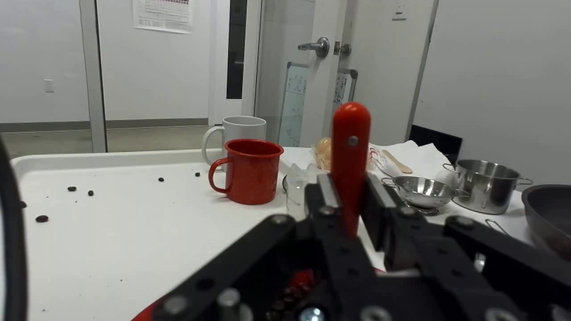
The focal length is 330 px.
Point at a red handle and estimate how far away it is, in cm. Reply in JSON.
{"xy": [351, 151], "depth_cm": 15.4}
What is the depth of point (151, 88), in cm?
306.9
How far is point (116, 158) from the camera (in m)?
0.567
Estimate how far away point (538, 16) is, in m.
0.815
